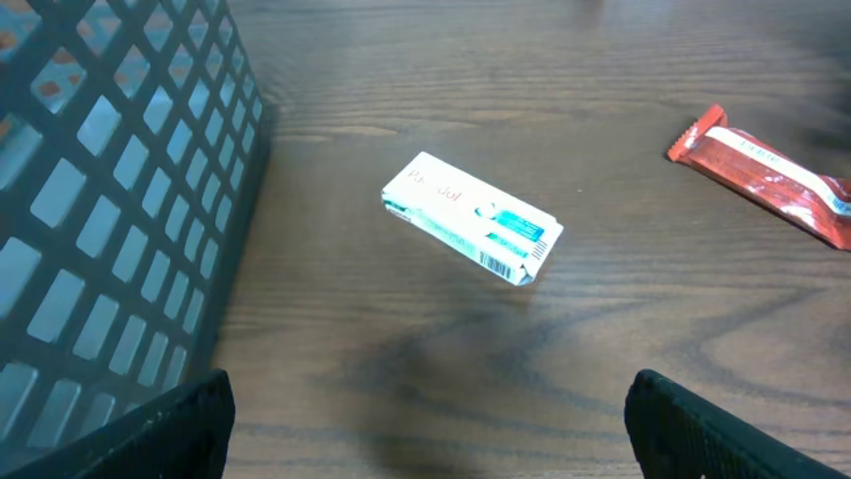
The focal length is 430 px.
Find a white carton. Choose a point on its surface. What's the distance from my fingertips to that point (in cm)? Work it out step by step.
Where the fingertips would meet: pixel (426, 393), depth ~ 9.5 cm
White carton: pixel (497, 230), depth ~ 30.1 cm
Forward = object depth - fingertip depth = 30.1 - 9.5 = 20.6 cm
Right of the fingertips ~ 4.8 cm
Down from the fingertips ~ -4.1 cm
Total distance = sqrt(forward**2 + right**2 + down**2) = sqrt(20.6**2 + 4.8**2 + (-4.1)**2) = 21.5 cm
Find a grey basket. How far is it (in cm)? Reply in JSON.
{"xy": [134, 148], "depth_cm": 20.4}
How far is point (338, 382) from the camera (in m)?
0.282
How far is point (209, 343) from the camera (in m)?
0.289
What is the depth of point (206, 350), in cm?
28.5
